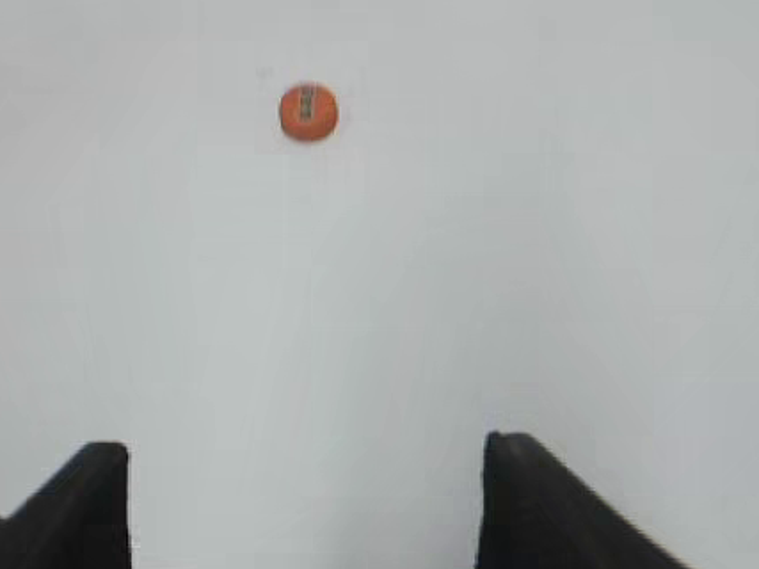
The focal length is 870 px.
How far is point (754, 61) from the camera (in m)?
0.388
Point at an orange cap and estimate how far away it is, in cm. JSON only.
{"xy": [308, 109], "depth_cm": 39.7}
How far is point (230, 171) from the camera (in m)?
0.394
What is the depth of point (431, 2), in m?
0.425
